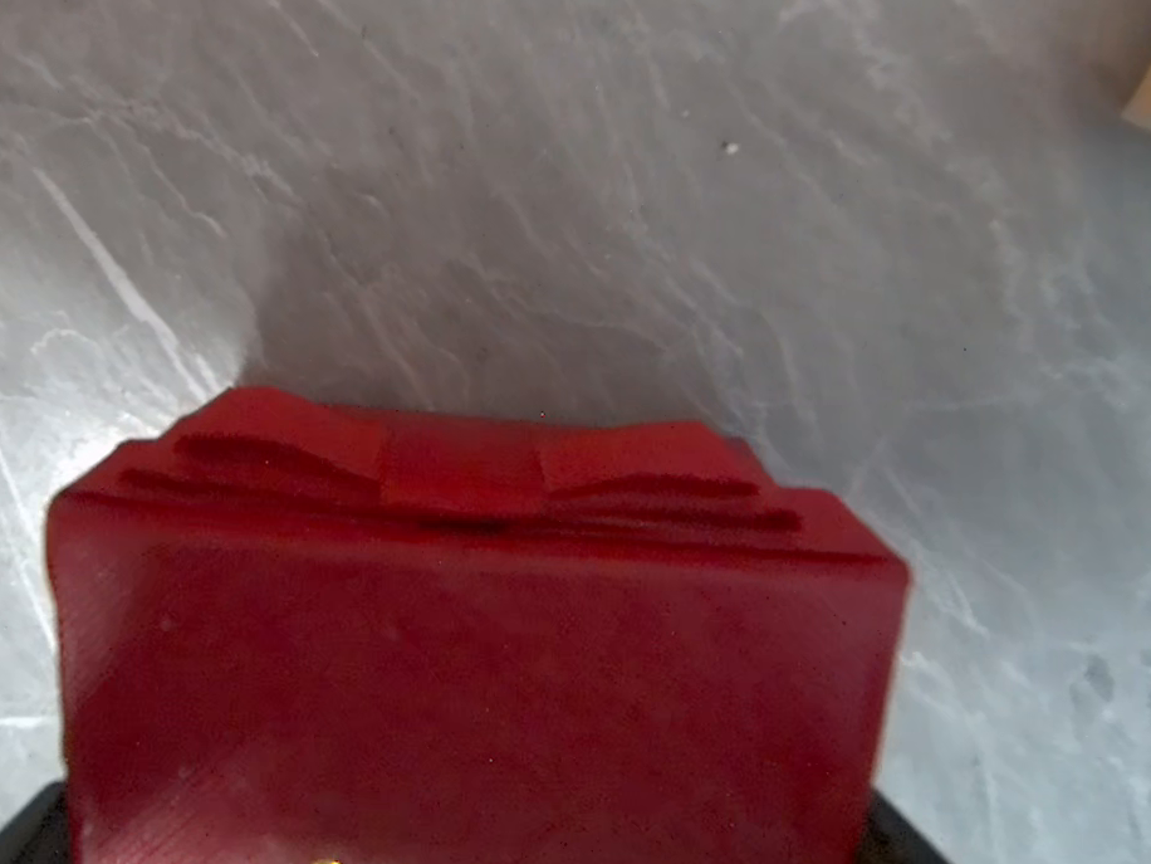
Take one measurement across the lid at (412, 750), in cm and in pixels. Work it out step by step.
True span ≈ 8.0 cm
Edges: (64, 750), (878, 750)
Apparent span = 878 - 64 = 814 px
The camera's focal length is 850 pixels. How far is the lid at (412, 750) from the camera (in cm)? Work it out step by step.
Depth = focal length × true span / apparent span = 850 × 8.0 / 814 = 8.4 cm
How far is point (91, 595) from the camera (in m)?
0.082
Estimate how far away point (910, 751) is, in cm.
13.7
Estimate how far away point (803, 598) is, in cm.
8.0
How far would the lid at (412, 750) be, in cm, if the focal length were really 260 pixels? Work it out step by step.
Depth = focal length × true span / apparent span = 260 × 8.0 / 814 = 2.6 cm
